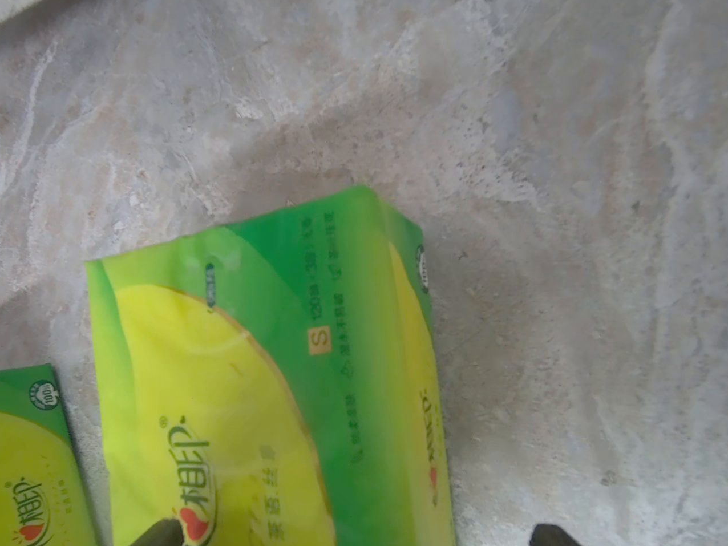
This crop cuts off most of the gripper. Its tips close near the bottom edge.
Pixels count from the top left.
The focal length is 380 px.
Question: How far does the hand have to reach forward to get level with the straight green pack at 274,420 (centimeters)?
Answer: 1.4

Question: In which direction and by how much should the end effector translate sideways to align with the straight green pack at 274,420 (centimeters)?
Answer: left by 2.1

Question: vertical offset of the straight green pack at 274,420 from the tool axis in the gripper's frame (centimeters)?
Answer: up by 2.3

